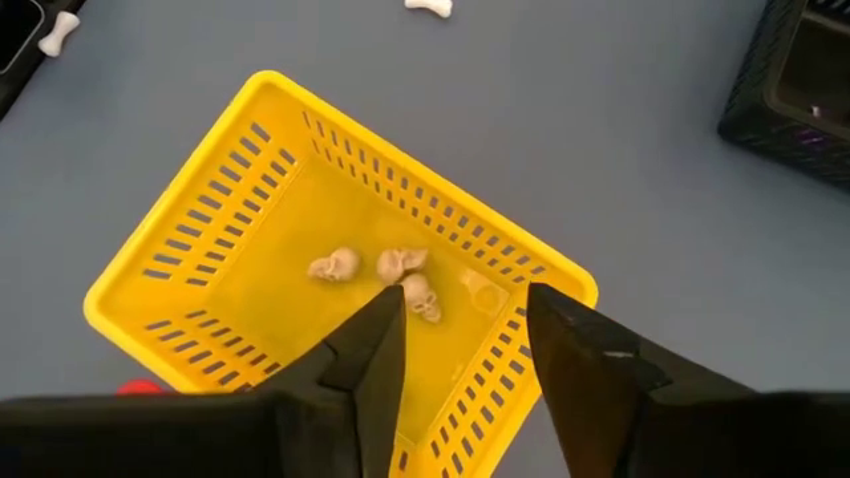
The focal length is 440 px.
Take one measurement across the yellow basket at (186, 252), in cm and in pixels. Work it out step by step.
Actual size ~ 15.1 cm
Edges: (165, 190), (523, 421)
Size in pixels = sqrt((523 - 165)**2 + (421 - 190)**2) = 426 px
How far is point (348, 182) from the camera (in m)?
0.213
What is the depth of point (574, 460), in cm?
8.1
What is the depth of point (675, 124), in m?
0.224
